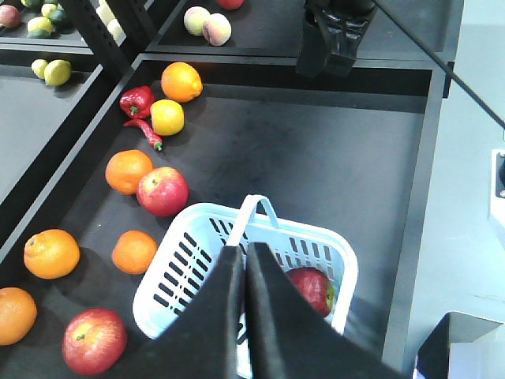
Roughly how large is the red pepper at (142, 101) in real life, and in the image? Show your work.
Physical size ≈ 8.5 cm
Edges: (120, 107), (155, 99)
Size in pixels = √((155 - 120)² + (107 - 99)²) = 36 px
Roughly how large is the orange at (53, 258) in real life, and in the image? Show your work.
Physical size ≈ 9.0 cm
Edges: (42, 232), (61, 276)
Size in pixels = √((61 - 42)² + (276 - 232)²) = 48 px
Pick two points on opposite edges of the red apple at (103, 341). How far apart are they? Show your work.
Physical size ≈ 9.4 cm
Edges: (63, 341), (126, 341)
Size in pixels = 126 - 63 = 63 px
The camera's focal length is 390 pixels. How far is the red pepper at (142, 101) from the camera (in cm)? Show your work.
Distance = focal length · physical size / size in pixels = 390 · 8.5 / 36 = 92.1 cm
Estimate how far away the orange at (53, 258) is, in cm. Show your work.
Distance = focal length · physical size / size in pixels = 390 · 9.0 / 48 = 73.1 cm
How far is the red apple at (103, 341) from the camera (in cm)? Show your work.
Distance = focal length · physical size / size in pixels = 390 · 9.4 / 63 = 58.2 cm
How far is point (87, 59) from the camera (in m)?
1.12
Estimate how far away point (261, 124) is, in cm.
86.3
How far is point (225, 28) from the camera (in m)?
1.06
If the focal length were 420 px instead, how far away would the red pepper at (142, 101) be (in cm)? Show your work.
Distance = focal length · physical size / size in pixels = 420 · 8.5 / 36 = 99.2 cm
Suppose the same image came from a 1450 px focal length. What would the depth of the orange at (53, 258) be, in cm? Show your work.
Distance = focal length · physical size / size in pixels = 1450 · 9.0 / 48 = 271.9 cm
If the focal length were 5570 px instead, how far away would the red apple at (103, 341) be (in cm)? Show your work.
Distance = focal length · physical size / size in pixels = 5570 · 9.4 / 63 = 831.1 cm
